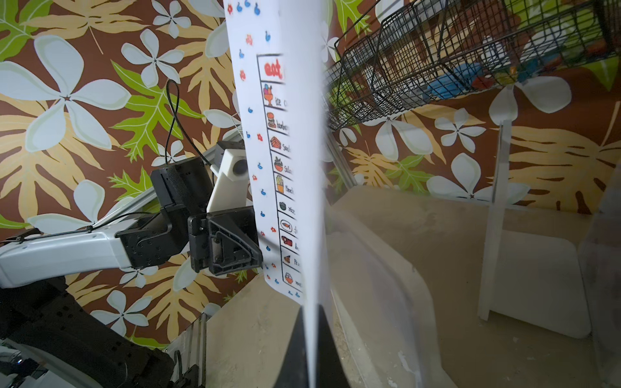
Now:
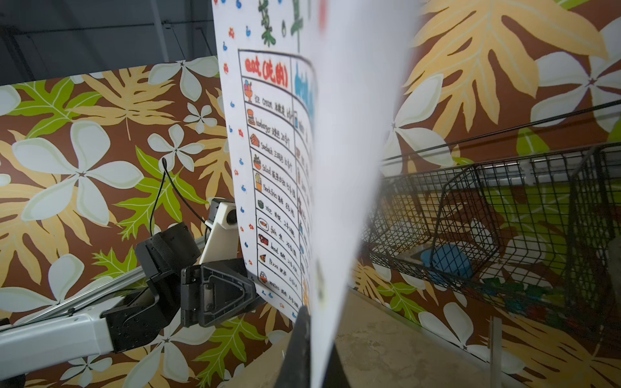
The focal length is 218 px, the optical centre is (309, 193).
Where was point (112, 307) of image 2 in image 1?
moved
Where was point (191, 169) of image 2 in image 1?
[177, 81]
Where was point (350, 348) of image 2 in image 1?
[364, 224]
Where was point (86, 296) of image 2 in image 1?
[116, 215]
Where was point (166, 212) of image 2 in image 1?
[165, 130]
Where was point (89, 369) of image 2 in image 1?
[140, 274]
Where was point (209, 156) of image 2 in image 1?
[192, 63]
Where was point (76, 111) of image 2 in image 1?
[32, 24]
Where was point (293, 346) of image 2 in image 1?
on the gripper
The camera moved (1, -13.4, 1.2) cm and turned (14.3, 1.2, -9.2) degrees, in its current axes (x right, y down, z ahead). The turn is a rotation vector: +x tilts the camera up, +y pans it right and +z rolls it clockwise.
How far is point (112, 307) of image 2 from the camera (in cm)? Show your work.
Match in image 1: it moved, so can't triangulate
Estimated depth ≈ 31.9 cm
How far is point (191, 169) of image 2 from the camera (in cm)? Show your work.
Match in image 1: (177, 81)
Lens distortion: small, but non-square pixels can throw off triangulation
Estimated depth ≈ 70.8 cm
